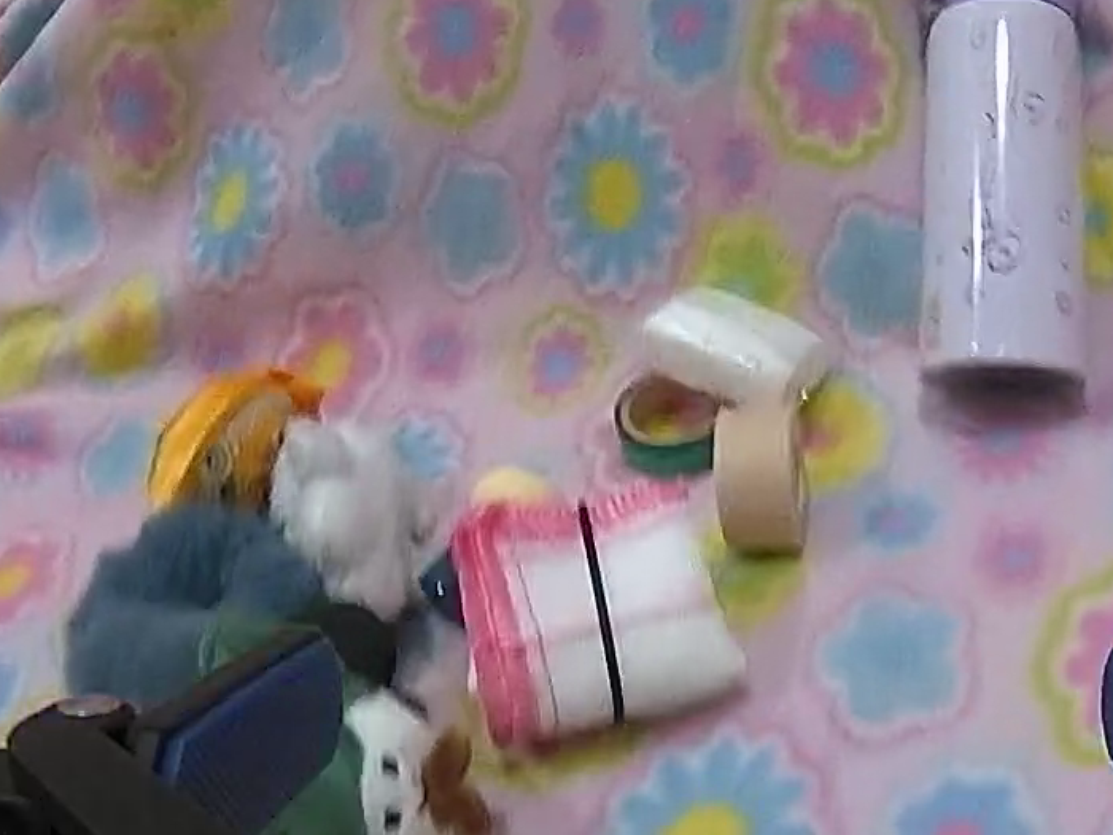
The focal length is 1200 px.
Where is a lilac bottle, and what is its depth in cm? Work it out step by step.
Position in the image: (997, 191)
Opposite edges: (922, 155), (1081, 155)
Apparent size = 1081 - 922 = 159 px
Physical size: about 5.9 cm
Distance = focal length * physical size / apparent size = 1200 * 5.9 / 159 = 44.5 cm
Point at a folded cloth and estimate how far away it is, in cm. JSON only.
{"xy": [600, 621], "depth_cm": 32.1}
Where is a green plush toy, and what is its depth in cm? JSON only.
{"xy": [369, 811], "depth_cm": 26.7}
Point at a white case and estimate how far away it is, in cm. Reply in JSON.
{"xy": [735, 350], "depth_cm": 42.6}
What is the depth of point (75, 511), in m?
0.461
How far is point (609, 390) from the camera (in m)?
0.482
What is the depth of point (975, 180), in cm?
41.9
